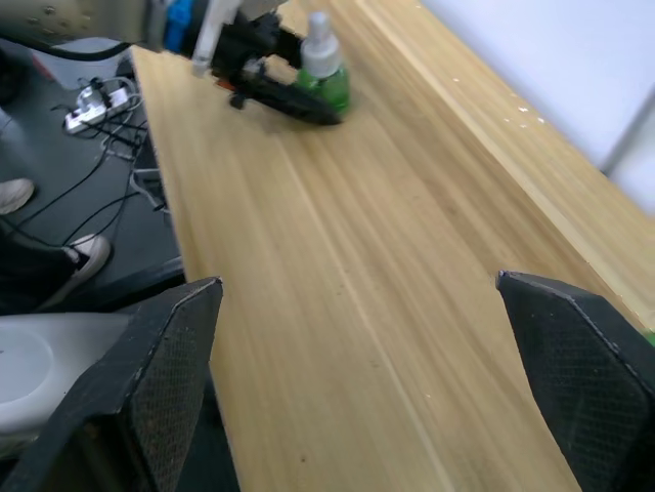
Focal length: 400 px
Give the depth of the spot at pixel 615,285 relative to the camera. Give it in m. Roughly 0.254 meters.
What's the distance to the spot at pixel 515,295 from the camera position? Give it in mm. Roughly 96 millimeters.
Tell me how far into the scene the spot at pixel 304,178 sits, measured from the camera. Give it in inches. Roughly 13.0 inches.
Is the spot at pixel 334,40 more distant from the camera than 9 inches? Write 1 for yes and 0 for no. 1
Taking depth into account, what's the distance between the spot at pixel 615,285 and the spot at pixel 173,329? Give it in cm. Roughly 28.1 centimeters.
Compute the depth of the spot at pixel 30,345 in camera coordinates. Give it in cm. Roughly 32.7 centimeters.
